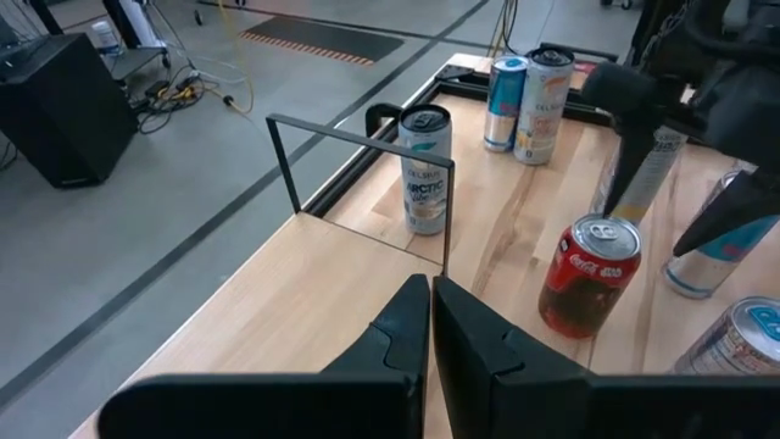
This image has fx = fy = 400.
Should someone behind the camera, looking the same way, grab the red cola can at column 594, row 266 with their left or right hand to avoid reaching across their body?
right
Suppose a toy car drives from the red cola can at column 594, row 266 straight to the photo's right side. Does it have to cross the middle of the photo?
no
Suppose the image is mirrored top-to-bottom; is the blue-topped can at column 510, row 66 then positioned higher in it than the red cola can at column 594, row 266?
no
